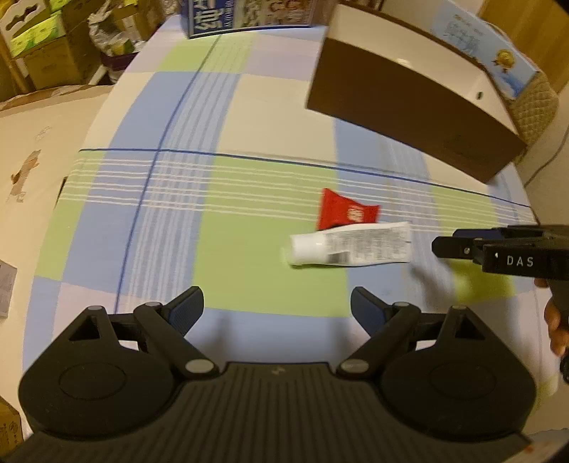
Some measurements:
**How far is the spot at pixel (269, 32) from the spot at pixel (352, 360), in inches? Round it.**
23 inches

**If you stretched a string from the spot at pixel (479, 175) straight to the spot at pixel (78, 223), how long would it be, in inches? Round it.**
23 inches

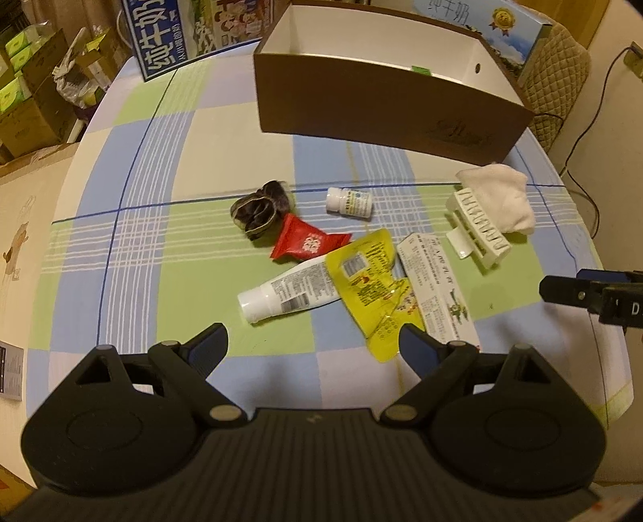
**How far is the spot at pixel (189, 75) from the spot at pixel (181, 372), in inches? Round it.**
21 inches

**If you stretched a string from the spot at pixel (390, 359) straight to the spot at pixel (270, 327), how long would it be, in inches? Round it.**
4 inches

